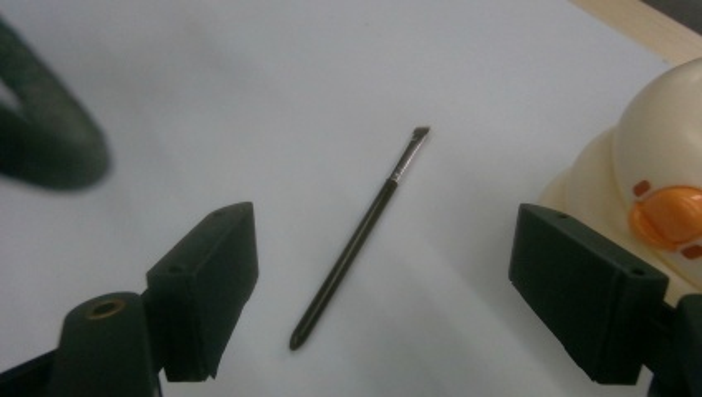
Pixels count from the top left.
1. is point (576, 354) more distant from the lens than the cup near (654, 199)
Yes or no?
No.
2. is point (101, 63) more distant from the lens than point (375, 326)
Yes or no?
Yes.
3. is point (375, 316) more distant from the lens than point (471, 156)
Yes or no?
No.
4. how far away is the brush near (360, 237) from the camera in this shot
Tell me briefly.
19.3 cm.
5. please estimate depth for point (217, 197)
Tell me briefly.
20.5 cm, roughly.
